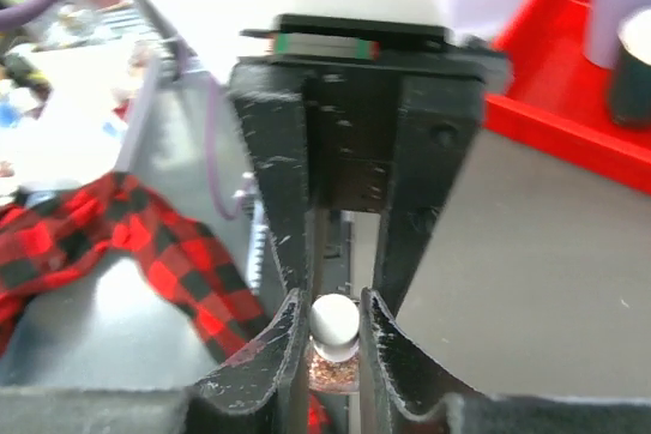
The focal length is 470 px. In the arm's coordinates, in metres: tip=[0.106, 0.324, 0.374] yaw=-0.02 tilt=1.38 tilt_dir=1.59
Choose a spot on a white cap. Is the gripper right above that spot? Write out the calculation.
White cap: at (335, 317)
Going straight down, the gripper lands at: (408, 430)
Gap right in the image ~ 0.002 m
Gap up in the image ~ -0.010 m, after correcting for the viewing angle (in raw pixels, the point is above the landing spot)
Image right, in the arm's axes = (cos(yaw), sin(yaw)) = (cos(-0.02), sin(-0.02)) = (1.000, -0.020)
Image up, in the arm's axes = (-sin(yaw), cos(yaw)) = (0.020, 1.000)
Move = gap right * image right + gap up * image up = 0.002 * (1.000, -0.020) + (-0.010) * (0.020, 1.000) = (0.002, -0.010) m
Target = tip + move = (0.106, 0.324) + (0.002, -0.010) = (0.108, 0.314) m
Distance to move = sqrt(0.002**2 + (-0.010)**2) = 0.010 m
Lined up (within 0.02 m)? 0.010 < 0.02, so yes
